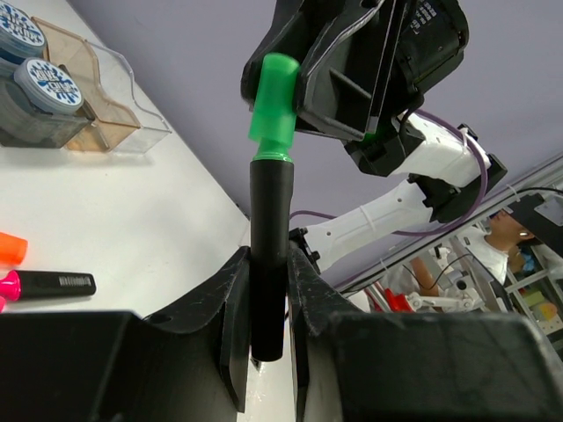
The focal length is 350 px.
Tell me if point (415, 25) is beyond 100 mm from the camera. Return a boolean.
true
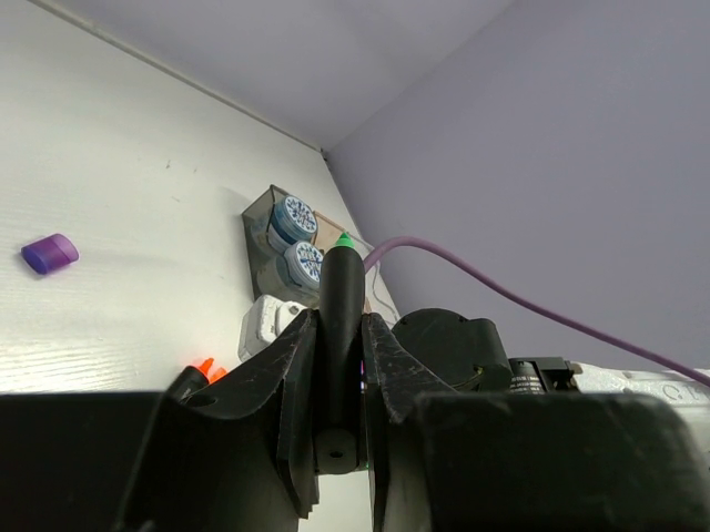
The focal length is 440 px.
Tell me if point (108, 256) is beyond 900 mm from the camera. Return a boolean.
false
